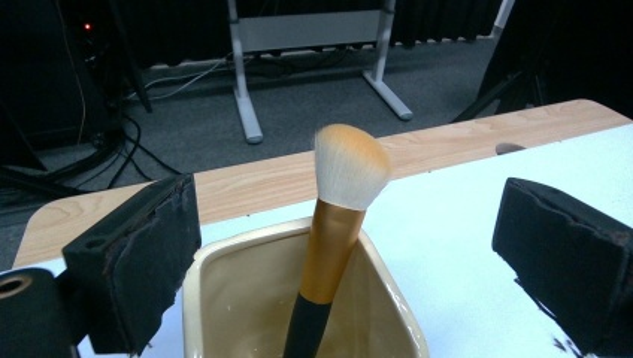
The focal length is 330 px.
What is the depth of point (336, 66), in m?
1.981
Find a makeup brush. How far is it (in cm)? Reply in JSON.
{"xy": [350, 154], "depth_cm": 12.8}
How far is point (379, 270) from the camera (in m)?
0.137
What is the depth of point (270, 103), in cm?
164.3
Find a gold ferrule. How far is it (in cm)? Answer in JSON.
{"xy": [336, 221], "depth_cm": 13.8}
